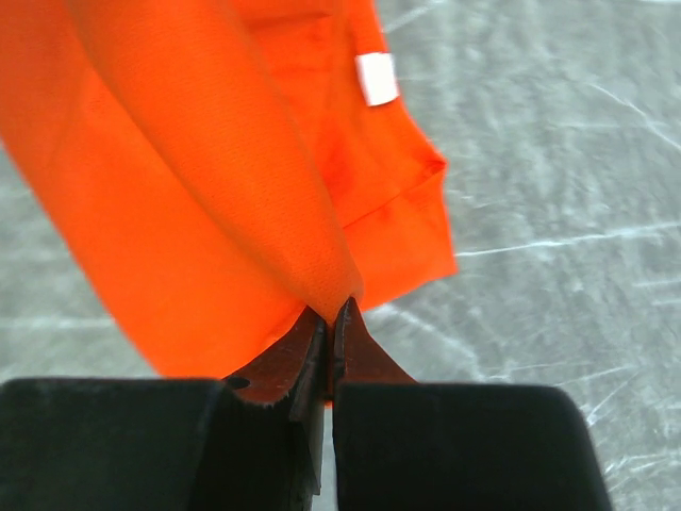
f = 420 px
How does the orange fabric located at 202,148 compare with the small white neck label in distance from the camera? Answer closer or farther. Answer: closer
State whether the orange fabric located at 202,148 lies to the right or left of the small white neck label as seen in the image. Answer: left
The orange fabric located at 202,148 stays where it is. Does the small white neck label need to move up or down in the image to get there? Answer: down
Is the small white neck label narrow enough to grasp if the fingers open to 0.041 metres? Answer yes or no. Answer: yes
